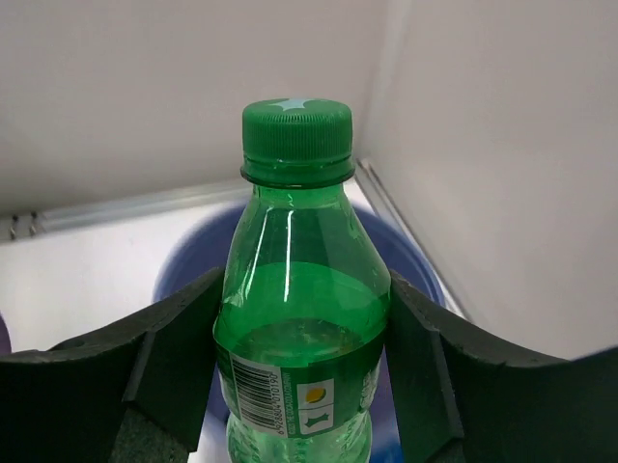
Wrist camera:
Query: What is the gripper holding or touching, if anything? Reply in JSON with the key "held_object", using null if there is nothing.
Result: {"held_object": "green plastic bottle"}
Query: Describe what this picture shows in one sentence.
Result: A green plastic bottle with a green cap is held between two black gripper fingers, with a blurry dark blue round object on a white surface behind it.
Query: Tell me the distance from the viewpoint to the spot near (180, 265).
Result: From the viewpoint of this photo, the spot near (180, 265) is 33.0 cm away.
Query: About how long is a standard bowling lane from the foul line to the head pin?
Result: It is about 18 metres, or 60 feet, long.
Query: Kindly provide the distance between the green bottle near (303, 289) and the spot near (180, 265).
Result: The estimated distance from the spot near (180, 265) to the green bottle near (303, 289) is 25.4 cm.
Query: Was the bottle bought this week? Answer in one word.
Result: Unknown
